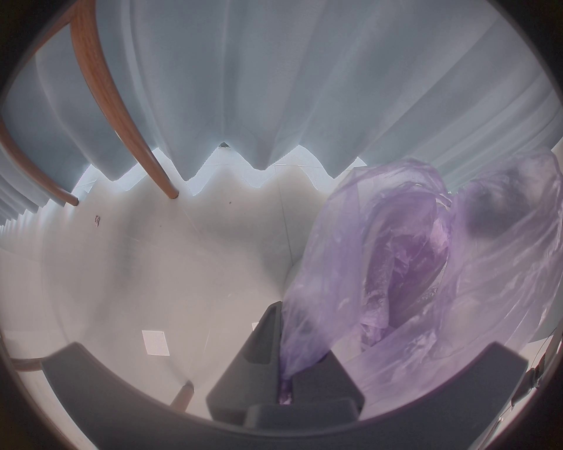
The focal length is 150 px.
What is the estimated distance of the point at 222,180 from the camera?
0.353 meters

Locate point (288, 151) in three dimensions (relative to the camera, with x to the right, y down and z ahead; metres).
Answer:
(0.019, -0.197, 0.380)

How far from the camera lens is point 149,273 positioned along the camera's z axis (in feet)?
0.809

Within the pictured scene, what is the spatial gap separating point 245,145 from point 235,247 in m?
0.226

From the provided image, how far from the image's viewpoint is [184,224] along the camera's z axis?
0.976 ft

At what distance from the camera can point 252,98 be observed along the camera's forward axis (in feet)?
0.709

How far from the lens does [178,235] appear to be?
0.287 metres

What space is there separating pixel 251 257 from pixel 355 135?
14.32 inches

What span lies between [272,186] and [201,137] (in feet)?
0.674

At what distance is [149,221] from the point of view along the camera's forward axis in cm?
27.5

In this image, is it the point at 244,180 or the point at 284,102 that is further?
the point at 244,180

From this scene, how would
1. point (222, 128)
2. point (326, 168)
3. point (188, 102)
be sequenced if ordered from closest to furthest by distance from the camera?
point (188, 102)
point (222, 128)
point (326, 168)

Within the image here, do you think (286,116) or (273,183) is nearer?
(286,116)

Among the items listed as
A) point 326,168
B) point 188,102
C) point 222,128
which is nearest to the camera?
point 188,102

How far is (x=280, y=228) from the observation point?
35.7 cm

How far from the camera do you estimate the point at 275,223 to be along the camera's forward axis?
0.357 meters

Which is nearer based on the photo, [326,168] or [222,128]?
[222,128]

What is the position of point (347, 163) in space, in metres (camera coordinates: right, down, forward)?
(0.175, -0.166, 0.369)

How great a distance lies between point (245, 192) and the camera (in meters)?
0.360

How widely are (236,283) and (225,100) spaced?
0.380 metres

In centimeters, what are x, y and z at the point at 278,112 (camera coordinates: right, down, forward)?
(-0.5, -18.6, 21.4)

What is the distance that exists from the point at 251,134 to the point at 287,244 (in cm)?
25.2

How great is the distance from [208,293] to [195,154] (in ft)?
0.939
